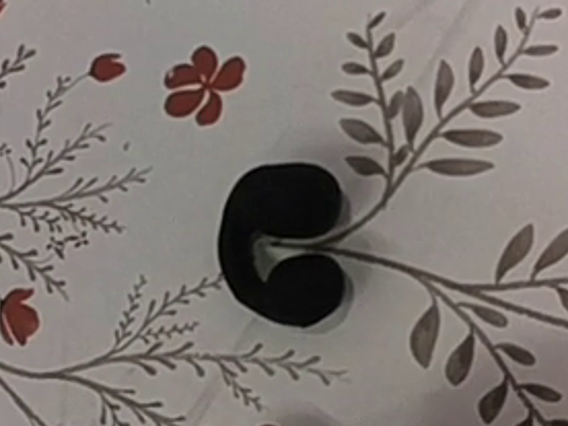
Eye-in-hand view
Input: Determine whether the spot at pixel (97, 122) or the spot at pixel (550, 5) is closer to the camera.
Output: The spot at pixel (550, 5).
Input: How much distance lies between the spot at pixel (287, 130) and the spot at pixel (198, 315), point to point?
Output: 1.5 in.
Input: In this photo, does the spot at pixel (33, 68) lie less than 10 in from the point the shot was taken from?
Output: Yes.
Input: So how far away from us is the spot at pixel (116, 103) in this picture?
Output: 5.5 in.
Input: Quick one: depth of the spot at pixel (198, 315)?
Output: 4.9 in.
